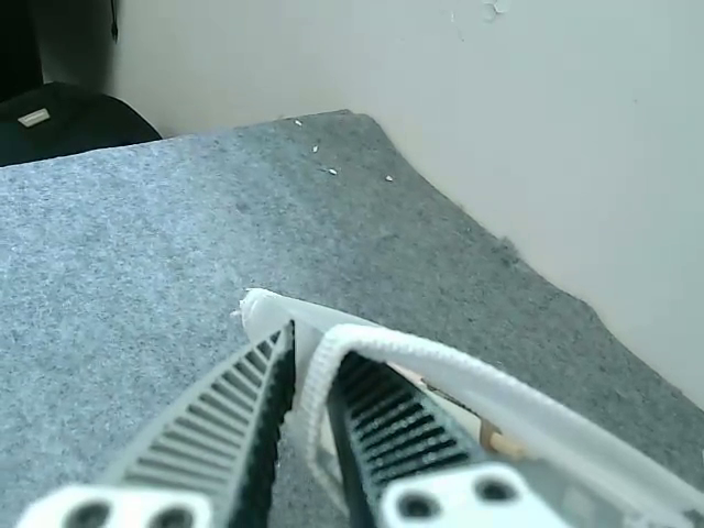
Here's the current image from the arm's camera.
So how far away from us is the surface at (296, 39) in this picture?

I'd say 0.639 metres.

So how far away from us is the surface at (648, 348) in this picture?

I'd say 0.420 metres.

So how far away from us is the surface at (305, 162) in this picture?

I'd say 0.482 metres.

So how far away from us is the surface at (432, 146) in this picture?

I'd say 0.529 metres.

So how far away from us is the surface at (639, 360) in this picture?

I'd say 0.421 metres.

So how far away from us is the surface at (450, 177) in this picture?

I'd say 0.520 metres.

